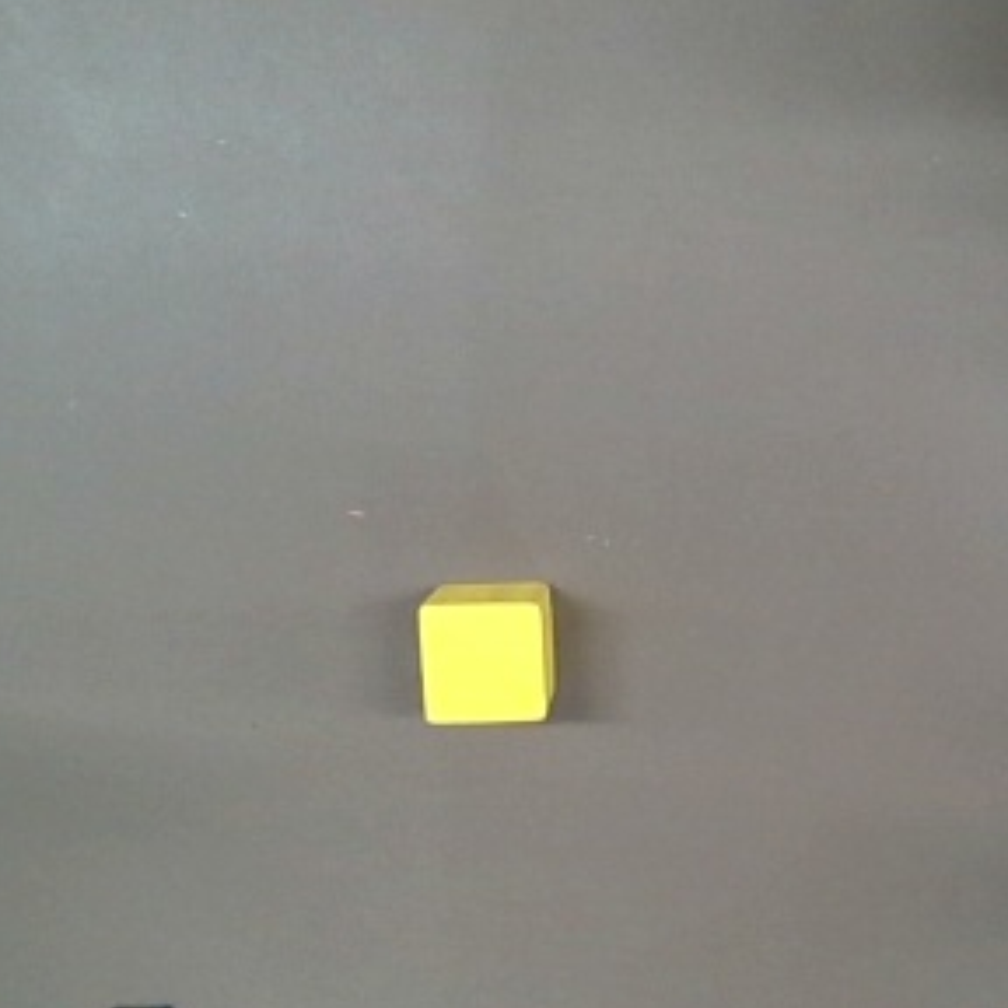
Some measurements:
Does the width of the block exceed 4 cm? yes
